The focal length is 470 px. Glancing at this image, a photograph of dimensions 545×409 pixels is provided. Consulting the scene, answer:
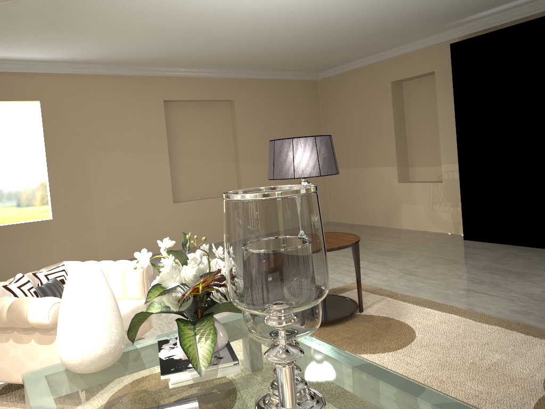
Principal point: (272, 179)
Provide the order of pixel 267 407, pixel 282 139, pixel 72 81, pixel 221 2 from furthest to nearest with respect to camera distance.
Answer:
pixel 72 81, pixel 221 2, pixel 282 139, pixel 267 407

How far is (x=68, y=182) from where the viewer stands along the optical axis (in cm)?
544

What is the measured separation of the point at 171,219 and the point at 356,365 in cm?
285

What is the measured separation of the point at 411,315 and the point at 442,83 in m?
3.42

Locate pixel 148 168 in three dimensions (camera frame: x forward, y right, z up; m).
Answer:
(5.95, -1.57, 0.13)

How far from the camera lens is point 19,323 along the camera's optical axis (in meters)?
2.03

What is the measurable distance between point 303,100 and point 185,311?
230 inches

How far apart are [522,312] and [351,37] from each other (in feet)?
11.5

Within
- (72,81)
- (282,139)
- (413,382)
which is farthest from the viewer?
(72,81)

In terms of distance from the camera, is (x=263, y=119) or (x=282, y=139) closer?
(x=282, y=139)

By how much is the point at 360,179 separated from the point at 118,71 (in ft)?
11.8

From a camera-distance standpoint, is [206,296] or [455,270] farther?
[455,270]

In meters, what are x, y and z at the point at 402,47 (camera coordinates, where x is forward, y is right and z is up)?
(5.93, 1.64, 1.65)

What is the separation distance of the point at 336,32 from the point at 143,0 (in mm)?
2236

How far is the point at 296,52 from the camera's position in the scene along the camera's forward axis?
5.90m

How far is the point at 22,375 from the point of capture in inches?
257

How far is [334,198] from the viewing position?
24.2 feet

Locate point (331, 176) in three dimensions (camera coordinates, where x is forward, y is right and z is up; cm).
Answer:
(739, 93, 5)

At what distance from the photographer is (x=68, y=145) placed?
5444 millimetres

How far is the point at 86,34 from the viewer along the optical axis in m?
4.40

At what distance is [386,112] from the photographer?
6312 mm

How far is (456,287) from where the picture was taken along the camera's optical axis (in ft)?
11.5

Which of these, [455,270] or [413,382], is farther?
[413,382]
